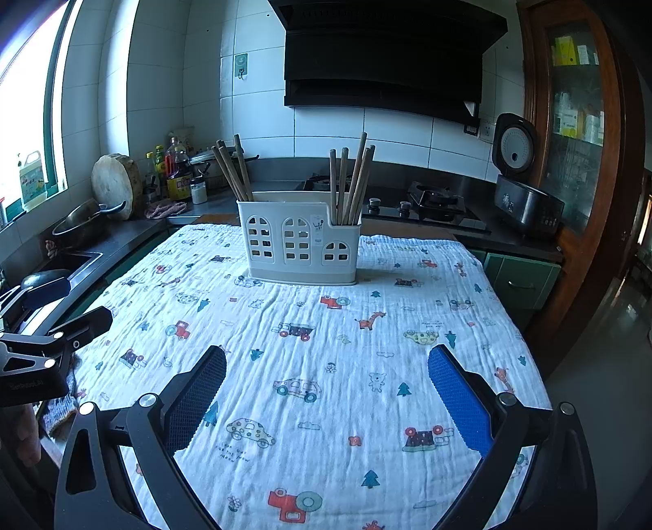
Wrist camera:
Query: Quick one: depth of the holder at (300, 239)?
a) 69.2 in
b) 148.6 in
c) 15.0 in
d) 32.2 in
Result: c
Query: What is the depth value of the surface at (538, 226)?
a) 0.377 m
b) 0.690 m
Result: b
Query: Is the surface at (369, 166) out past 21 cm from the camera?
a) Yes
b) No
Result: a
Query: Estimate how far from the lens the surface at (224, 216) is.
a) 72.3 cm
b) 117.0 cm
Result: a
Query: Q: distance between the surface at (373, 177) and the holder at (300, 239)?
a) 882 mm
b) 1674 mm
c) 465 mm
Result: a
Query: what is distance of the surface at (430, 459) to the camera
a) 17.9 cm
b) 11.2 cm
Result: a
